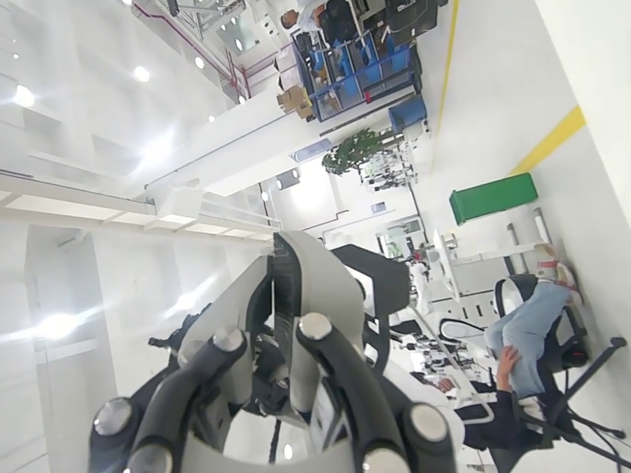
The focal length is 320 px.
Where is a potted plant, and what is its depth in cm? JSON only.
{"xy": [360, 145], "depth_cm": 525.3}
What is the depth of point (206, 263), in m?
6.731
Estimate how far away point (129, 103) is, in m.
5.733
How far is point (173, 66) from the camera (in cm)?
670.6
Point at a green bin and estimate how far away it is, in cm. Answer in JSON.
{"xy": [512, 191], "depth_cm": 207.1}
